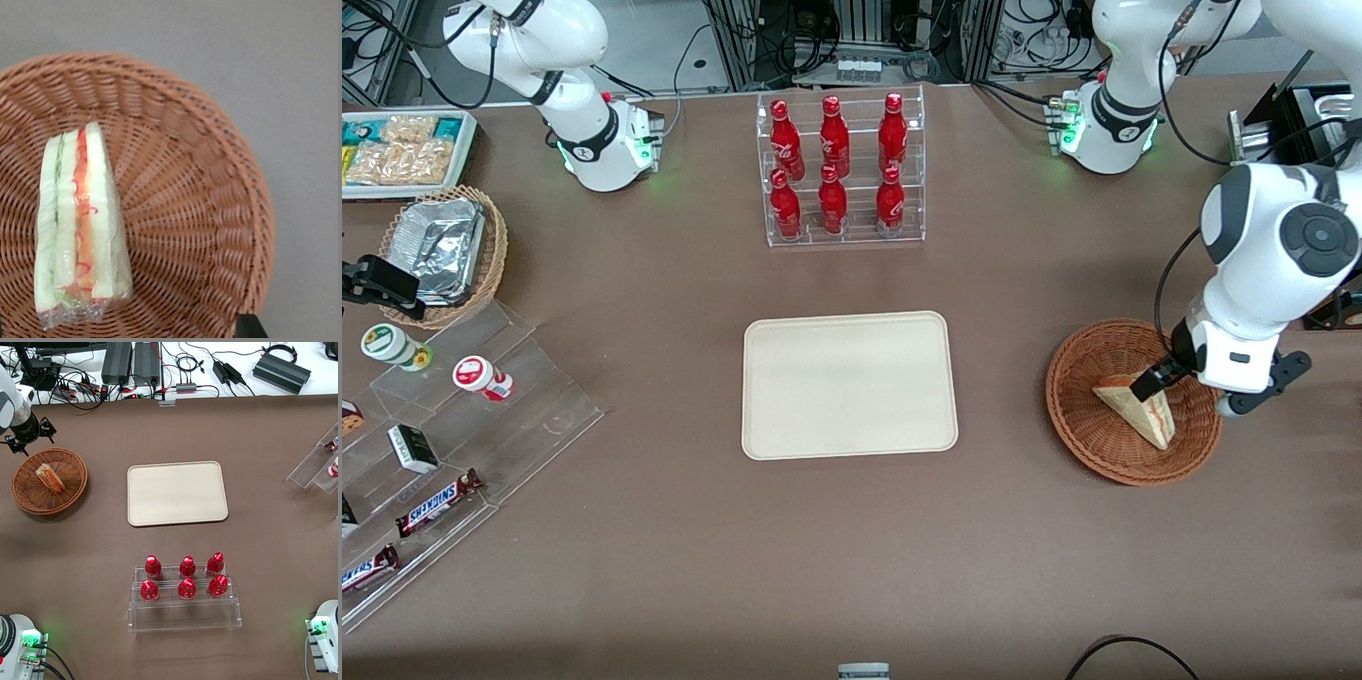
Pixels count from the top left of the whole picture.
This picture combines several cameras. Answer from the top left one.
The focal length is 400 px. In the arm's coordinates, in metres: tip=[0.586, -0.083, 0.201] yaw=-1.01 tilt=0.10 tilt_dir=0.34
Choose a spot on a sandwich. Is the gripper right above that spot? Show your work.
Sandwich: pixel (81, 221)
Spot straight below the gripper: (129, 253)
Gap right in the image ≈ -0.030 m
Gap up in the image ≈ 0.027 m
Image right, in the arm's axes = (cos(yaw), sin(yaw)) = (cos(-1.01), sin(-1.01)) = (0.532, -0.847)
Image up, in the arm's axes = (-sin(yaw), cos(yaw)) = (0.847, 0.532)
Move = gap right · image right + gap up · image up = -0.030 · (0.532, -0.847) + 0.027 · (0.847, 0.532) = (0.007, 0.040) m
Target = tip + move = (0.586, -0.083) + (0.007, 0.040) = (0.593, -0.043) m
Distance to move = √(0.007² + 0.040²) = 0.041 m
Lined up (within 0.02 m)? 0.041 ≥ 0.02, so no
